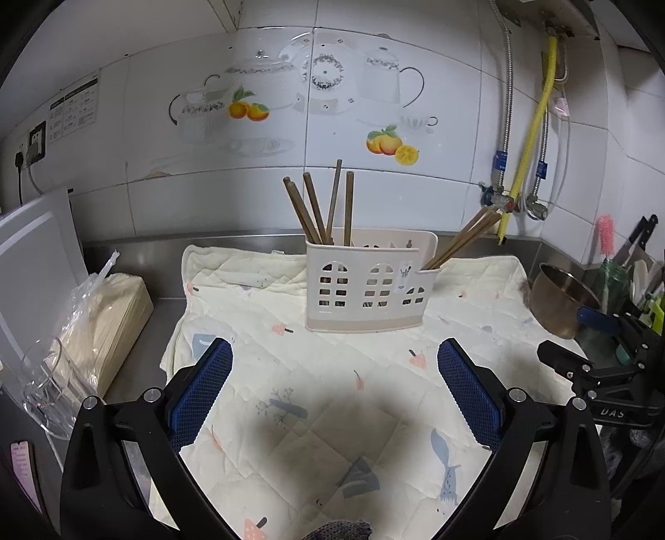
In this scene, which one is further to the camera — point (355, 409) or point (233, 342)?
point (233, 342)

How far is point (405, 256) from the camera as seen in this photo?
0.328 metres

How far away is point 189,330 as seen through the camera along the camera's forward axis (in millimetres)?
324

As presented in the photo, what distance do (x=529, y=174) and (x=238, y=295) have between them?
66.3 cm

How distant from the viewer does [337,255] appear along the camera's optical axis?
1.046ft

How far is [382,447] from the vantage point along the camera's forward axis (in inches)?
8.61

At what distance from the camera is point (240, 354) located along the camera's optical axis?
319 millimetres

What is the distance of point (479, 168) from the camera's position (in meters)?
0.440

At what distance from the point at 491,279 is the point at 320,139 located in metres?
0.472

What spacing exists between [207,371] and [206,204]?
378 millimetres

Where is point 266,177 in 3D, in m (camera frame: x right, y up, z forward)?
(-0.111, 0.148, 0.388)

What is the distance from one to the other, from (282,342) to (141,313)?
10.08 inches

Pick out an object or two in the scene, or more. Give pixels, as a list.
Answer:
- bagged pack [108,315]
- glass [45,390]

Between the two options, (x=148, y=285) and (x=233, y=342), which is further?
(x=148, y=285)

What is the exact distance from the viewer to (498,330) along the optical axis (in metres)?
0.390

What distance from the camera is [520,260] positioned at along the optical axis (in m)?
0.551

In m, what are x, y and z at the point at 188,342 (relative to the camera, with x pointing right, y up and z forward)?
(-0.207, -0.104, 0.307)
